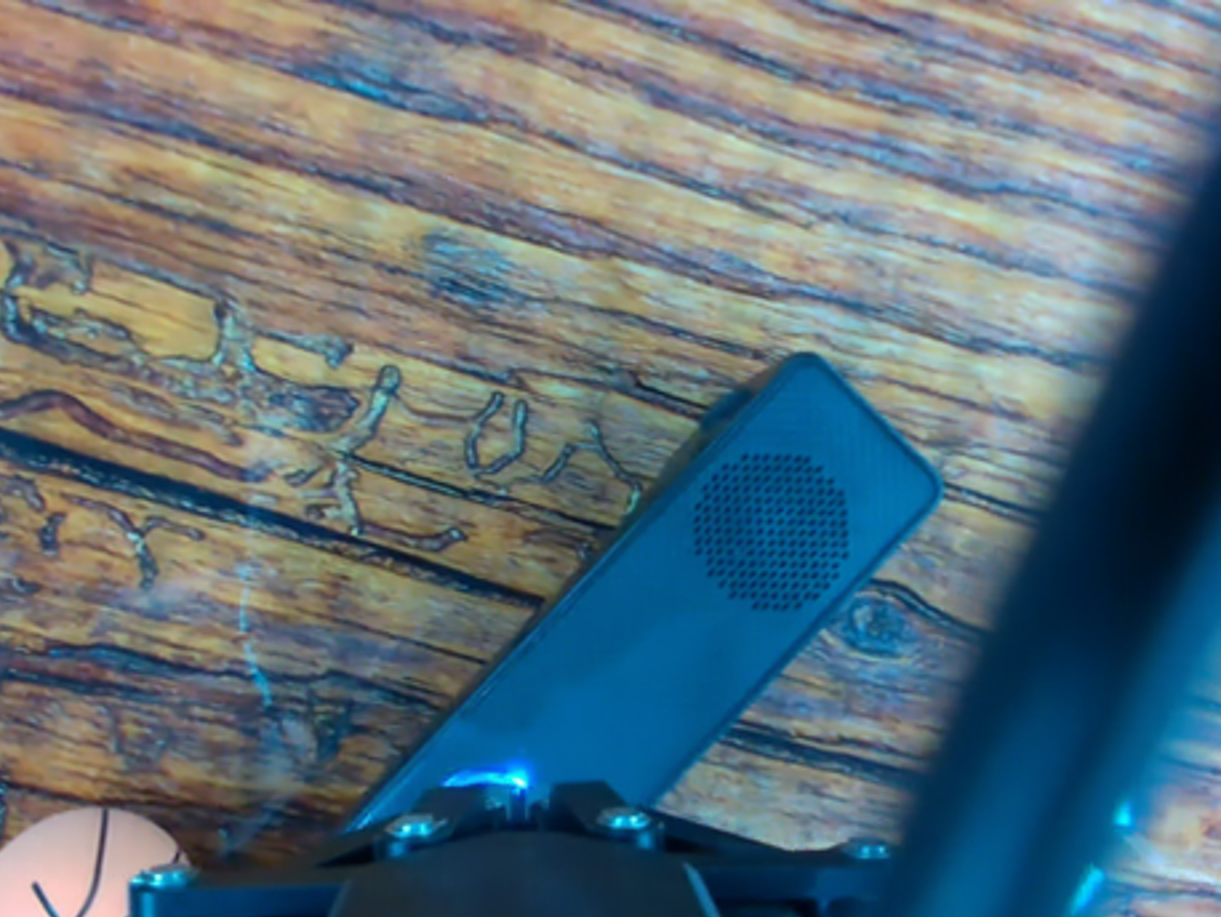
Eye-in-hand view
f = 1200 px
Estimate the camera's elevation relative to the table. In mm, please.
368 millimetres

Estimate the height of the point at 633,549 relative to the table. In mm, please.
53 millimetres

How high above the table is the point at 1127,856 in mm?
0 millimetres

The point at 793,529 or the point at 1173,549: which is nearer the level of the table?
the point at 1173,549

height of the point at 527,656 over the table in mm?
51 millimetres

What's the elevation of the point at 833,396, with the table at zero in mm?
56 millimetres

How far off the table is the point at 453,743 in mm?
51 millimetres

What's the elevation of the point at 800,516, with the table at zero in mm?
56 millimetres

